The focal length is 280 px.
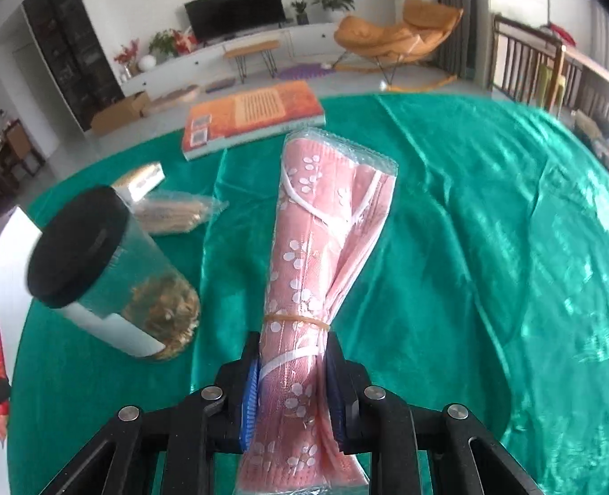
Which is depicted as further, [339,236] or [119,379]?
[119,379]

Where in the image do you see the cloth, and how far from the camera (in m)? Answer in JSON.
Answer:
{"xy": [495, 241], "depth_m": 0.207}

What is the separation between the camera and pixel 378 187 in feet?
0.439

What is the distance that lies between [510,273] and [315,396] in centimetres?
19.8

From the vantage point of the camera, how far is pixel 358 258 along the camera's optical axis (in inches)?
4.85

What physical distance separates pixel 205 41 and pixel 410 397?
2953 millimetres

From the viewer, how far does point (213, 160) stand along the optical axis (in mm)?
338

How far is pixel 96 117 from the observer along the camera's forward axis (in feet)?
6.523

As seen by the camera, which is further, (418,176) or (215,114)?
(215,114)

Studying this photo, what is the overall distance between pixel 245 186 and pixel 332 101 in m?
0.229

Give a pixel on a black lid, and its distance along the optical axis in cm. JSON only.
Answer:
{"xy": [77, 245], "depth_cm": 11.2}

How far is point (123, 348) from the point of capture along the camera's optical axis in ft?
0.486

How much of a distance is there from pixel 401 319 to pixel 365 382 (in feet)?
0.370

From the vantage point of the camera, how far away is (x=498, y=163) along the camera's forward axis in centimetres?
27.3

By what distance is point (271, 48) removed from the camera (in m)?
1.831

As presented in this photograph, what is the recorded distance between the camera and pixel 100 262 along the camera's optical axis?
11.3cm

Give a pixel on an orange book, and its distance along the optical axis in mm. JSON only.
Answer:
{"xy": [253, 116], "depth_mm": 361}

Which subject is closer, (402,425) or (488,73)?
(402,425)

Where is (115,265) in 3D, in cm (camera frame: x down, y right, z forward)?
(0.8, -9.9, 12.1)

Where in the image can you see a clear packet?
(176, 214)

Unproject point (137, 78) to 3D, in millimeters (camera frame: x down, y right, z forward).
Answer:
(-1756, -1636, 2025)
